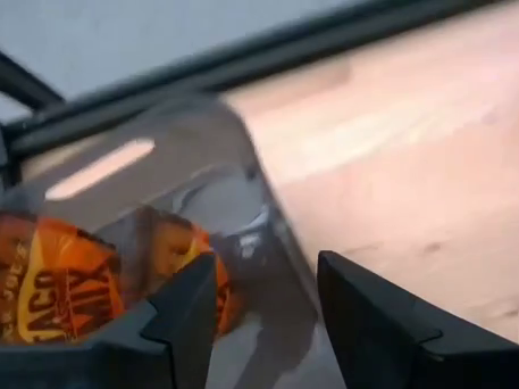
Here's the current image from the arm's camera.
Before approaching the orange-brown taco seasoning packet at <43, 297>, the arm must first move 84 millimetres to the left and 27 millimetres down.
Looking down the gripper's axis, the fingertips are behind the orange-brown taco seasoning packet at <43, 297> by 27 millimetres.
